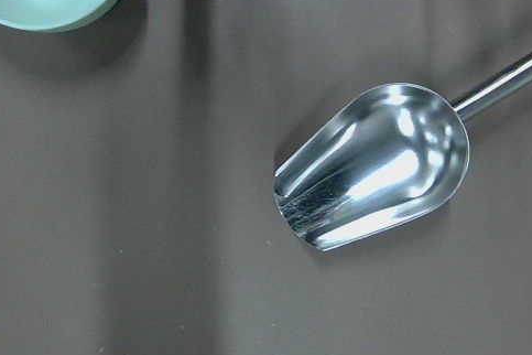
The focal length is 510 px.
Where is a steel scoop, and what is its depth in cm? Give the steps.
Pixel: (388, 159)
Opposite edges: (408, 84), (453, 192)
Size in the image = √((453 − 408)² + (192 − 84)²) = 117 px
Actual size ≈ 8.4 cm
Distance = focal length × actual size / size in the image = 510 × 8.4 / 117 = 36.6 cm
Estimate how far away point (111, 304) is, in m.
0.394
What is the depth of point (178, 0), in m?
0.414
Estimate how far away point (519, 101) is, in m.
0.406
